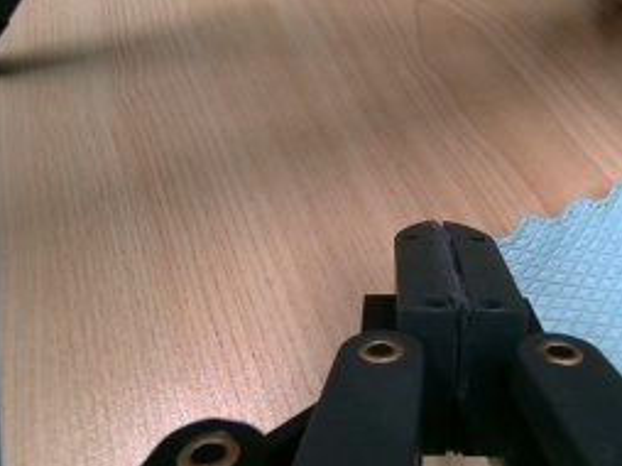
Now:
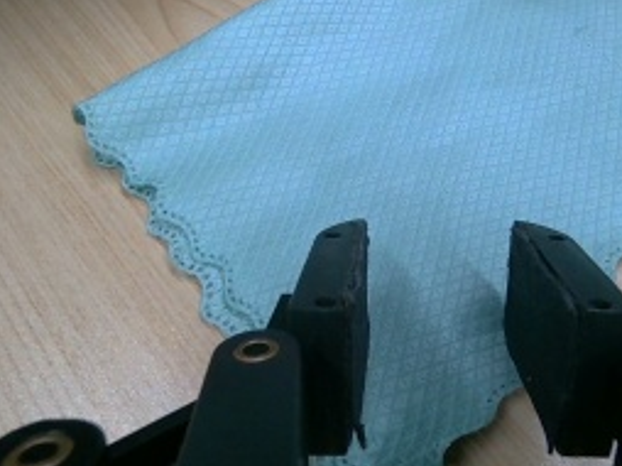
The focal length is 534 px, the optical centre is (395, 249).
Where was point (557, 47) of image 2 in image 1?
out of view
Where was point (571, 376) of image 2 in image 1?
on the gripper
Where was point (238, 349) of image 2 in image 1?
on the gripper
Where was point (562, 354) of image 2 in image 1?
on the gripper
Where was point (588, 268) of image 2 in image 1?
on the gripper
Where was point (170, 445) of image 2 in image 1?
on the gripper
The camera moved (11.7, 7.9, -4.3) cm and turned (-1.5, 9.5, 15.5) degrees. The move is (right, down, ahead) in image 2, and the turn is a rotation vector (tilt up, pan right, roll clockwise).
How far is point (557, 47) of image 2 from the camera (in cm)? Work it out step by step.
In image 1: out of view, so can't triangulate
Depth by eye ≈ 15.3 cm
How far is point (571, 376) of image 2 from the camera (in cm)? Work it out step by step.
In image 1: it moves with the camera, so can't triangulate
Depth by eye ≈ 7.1 cm
